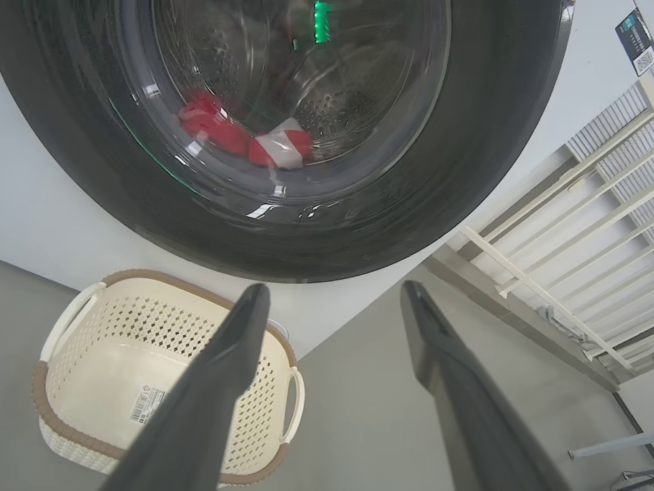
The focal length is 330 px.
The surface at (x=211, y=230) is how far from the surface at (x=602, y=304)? 8.0 feet
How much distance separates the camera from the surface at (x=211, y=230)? 1.3 feet
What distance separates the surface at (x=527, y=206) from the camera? 5.3 feet
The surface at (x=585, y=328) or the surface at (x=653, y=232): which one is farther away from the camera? the surface at (x=585, y=328)
